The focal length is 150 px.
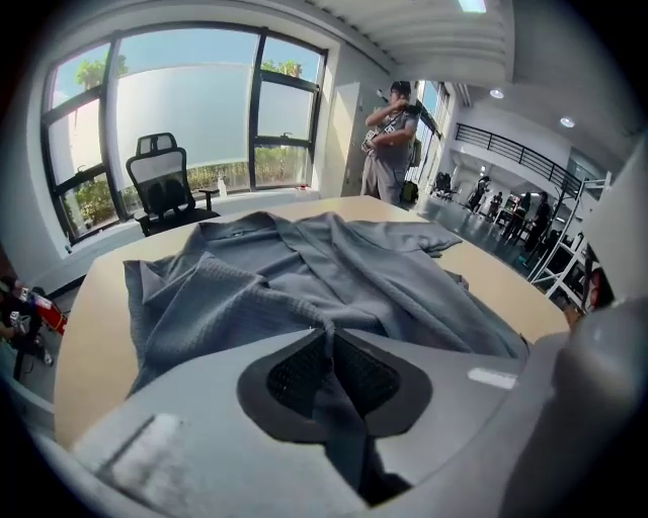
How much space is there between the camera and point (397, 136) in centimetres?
98.5

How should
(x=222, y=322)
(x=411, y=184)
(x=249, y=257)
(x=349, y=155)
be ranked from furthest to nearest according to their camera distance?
(x=411, y=184), (x=349, y=155), (x=249, y=257), (x=222, y=322)

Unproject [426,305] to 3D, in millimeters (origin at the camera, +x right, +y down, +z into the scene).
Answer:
(126, 63, 166)

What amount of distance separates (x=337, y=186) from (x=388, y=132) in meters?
0.92

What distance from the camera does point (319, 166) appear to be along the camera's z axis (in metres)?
1.98

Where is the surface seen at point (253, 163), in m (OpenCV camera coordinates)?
(-0.886, -1.122, 1.605)

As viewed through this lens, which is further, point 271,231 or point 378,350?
point 271,231

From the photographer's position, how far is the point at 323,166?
192.9 centimetres

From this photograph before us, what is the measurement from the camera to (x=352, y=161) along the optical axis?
65.62 inches

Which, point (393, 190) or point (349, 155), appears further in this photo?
point (349, 155)

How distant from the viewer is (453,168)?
178.35 inches

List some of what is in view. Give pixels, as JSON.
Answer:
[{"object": "black office chair", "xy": [163, 177]}]

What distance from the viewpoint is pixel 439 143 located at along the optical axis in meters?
4.21

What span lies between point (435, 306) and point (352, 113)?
200.2 centimetres

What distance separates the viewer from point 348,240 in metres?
0.28

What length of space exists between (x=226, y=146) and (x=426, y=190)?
6.84m

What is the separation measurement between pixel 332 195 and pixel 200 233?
1.93 m

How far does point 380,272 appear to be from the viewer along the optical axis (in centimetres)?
21.7
